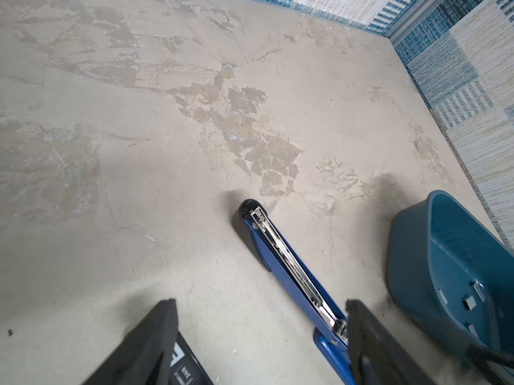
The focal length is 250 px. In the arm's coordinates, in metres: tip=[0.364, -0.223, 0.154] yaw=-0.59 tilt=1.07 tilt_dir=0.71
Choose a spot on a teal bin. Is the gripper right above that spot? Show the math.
Teal bin: pixel (460, 285)
Where the gripper would land: (180, 325)
Error right in the image ≈ 0.413 m
Error up in the image ≈ 0.049 m
Image right, in the arm's axes = (cos(yaw), sin(yaw)) = (cos(-0.59), sin(-0.59)) = (0.831, -0.556)
Image up, in the arm's axes = (-sin(yaw), cos(yaw)) = (0.556, 0.831)
Move = error right · image right + error up · image up = 0.413 · (0.831, -0.556) + 0.049 · (0.556, 0.831) = (0.370, -0.189) m
New position = tip + move = (0.364, -0.223) + (0.370, -0.189) = (0.734, -0.412) m
Length of the move = √(0.370² + (-0.189)²) = 0.415 m
Lined up (within 0.02 m)? 0.415 ≥ 0.02, so no
